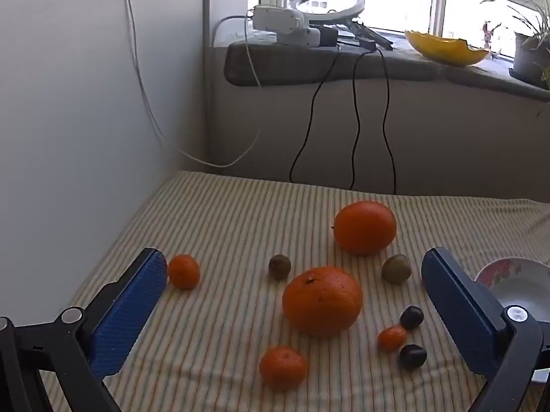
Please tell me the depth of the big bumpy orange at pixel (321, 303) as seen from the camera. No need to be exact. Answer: 0.23 metres
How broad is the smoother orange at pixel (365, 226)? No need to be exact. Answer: 0.07 metres
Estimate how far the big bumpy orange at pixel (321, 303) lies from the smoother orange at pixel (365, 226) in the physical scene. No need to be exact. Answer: 0.12 metres
